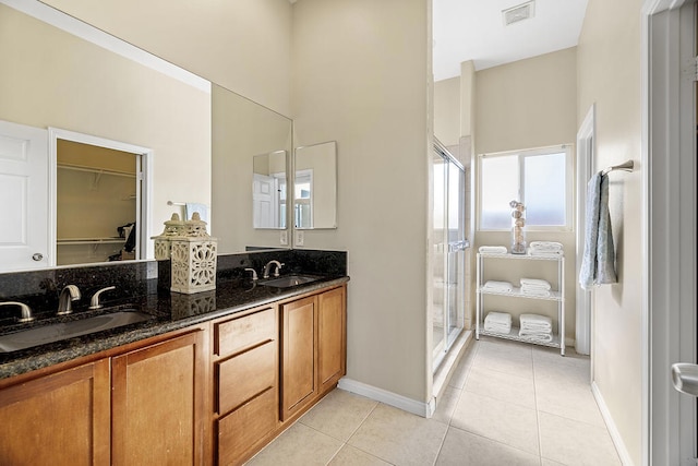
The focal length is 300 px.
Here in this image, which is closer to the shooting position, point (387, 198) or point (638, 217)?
point (638, 217)

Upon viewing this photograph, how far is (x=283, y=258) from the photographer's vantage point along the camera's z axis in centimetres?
245

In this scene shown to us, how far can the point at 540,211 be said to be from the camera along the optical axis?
3.31m

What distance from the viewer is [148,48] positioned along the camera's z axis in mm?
1604

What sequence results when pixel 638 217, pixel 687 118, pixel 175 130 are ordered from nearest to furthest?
pixel 687 118 < pixel 638 217 < pixel 175 130

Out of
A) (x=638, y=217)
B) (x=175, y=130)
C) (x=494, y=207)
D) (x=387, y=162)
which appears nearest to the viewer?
(x=638, y=217)

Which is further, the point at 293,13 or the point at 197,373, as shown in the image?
the point at 293,13

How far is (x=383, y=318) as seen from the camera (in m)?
2.11

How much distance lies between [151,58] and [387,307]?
6.73ft

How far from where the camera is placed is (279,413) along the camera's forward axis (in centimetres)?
169

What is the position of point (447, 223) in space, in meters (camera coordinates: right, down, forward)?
(0.93, -0.09, 2.82)

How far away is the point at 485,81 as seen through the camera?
3.54 metres

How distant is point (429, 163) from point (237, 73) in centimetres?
148

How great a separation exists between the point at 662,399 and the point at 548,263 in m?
2.27

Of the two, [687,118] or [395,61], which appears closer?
[687,118]

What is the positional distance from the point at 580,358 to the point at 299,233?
2.89 m

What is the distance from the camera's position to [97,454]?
3.11ft

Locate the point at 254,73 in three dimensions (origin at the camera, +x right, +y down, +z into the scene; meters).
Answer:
(-0.70, -1.19, 2.22)

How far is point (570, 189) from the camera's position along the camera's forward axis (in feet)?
10.4

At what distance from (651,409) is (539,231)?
2.35 m

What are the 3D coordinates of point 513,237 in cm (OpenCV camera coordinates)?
(182, 5, 329)

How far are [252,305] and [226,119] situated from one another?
1337 millimetres

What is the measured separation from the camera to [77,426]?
35.7 inches
